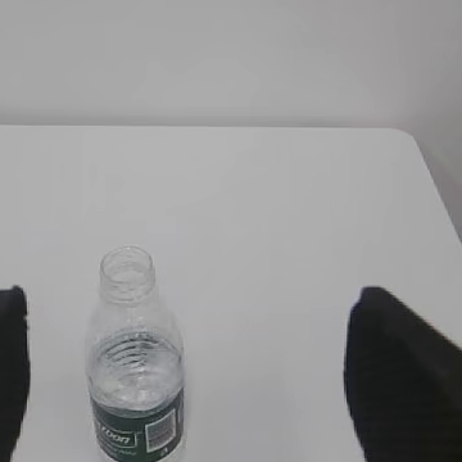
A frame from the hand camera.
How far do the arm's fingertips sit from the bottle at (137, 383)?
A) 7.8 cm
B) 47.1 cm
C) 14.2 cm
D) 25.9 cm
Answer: D) 25.9 cm
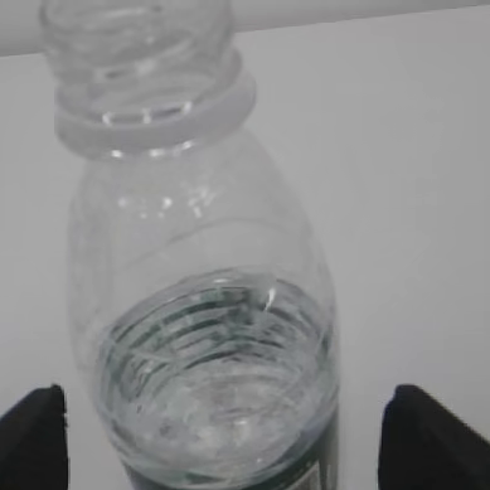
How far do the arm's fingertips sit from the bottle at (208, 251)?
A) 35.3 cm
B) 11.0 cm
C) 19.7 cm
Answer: C) 19.7 cm
